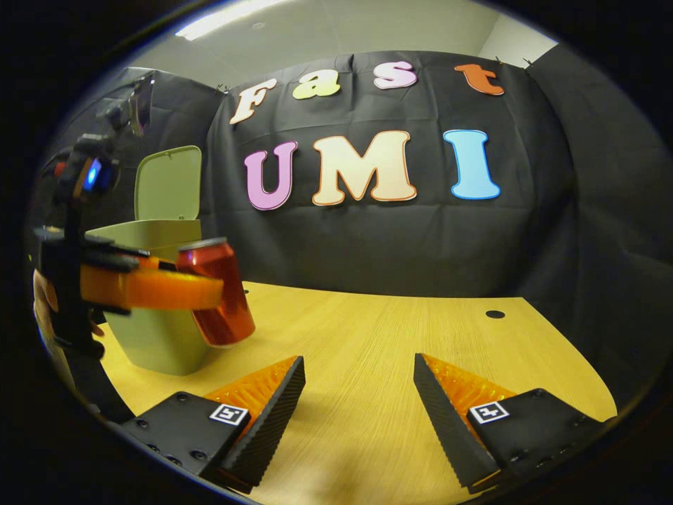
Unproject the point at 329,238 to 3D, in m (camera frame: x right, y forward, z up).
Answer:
(-0.025, 0.782, 0.054)

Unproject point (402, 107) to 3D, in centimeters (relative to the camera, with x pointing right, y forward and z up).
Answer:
(21.1, 62.5, 58.1)

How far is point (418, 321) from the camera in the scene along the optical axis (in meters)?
0.47

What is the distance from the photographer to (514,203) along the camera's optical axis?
52.1 centimetres

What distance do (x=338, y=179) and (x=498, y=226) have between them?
53.4cm

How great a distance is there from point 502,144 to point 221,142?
124.7 cm

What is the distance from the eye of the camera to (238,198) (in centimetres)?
94.4

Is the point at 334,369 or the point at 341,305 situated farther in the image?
the point at 341,305

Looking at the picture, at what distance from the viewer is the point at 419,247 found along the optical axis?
2.172 ft

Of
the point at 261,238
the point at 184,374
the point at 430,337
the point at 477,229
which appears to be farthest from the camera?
the point at 261,238

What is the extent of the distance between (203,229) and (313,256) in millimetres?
632

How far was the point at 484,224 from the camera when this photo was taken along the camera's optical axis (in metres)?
0.57

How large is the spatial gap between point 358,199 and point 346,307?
0.39 meters

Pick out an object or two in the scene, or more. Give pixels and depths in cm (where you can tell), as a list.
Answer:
- desktop [368,351]: 35.7 cm
- can [233,315]
- bin [160,341]

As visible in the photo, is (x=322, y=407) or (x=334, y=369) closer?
(x=322, y=407)

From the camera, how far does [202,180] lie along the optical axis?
0.98 metres

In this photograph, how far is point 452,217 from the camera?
61.2 centimetres

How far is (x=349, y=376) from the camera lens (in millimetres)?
287
